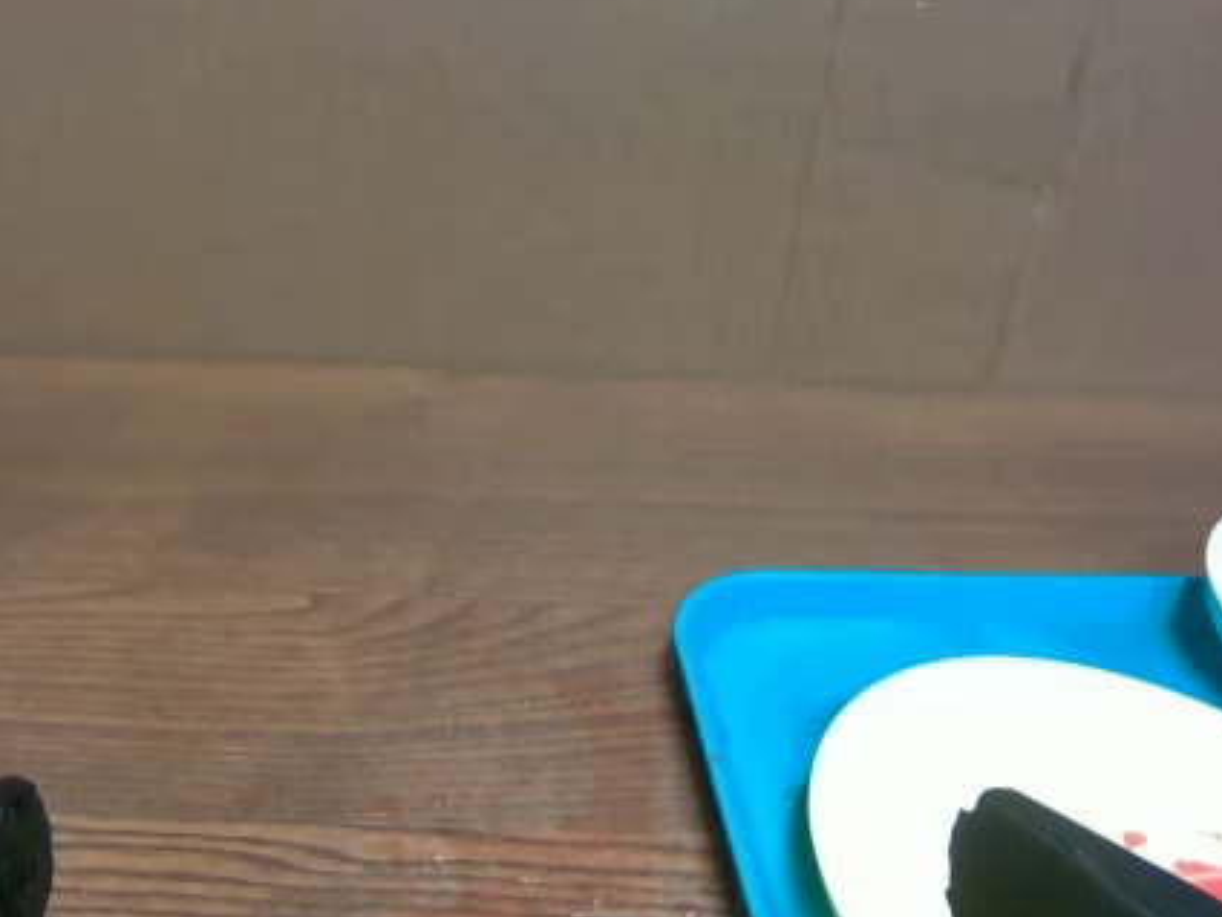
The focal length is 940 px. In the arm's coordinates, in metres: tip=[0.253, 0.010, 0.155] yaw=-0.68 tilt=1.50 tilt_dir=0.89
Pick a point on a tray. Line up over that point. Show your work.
Tray: pixel (794, 638)
Going straight down, the gripper lands: below the image
Gap right in the image ≈ 0.124 m
Gap up in the image ≈ 0.238 m
Image right, in the arm's axes = (cos(yaw), sin(yaw)) = (cos(-0.68), sin(-0.68)) = (0.778, -0.629)
Image up, in the arm's axes = (-sin(yaw), cos(yaw)) = (0.629, 0.778)
Move = gap right × image right + gap up × image up = 0.124 × (0.778, -0.629) + 0.238 × (0.629, 0.778) = (0.246, 0.107) m
New position = tip + move = (0.253, 0.010) + (0.246, 0.107) = (0.499, 0.117) m
Distance to move = √(0.246² + 0.107²) = 0.268 m
Already lined up (within 0.02 m)? 0.268 ≥ 0.02, so no
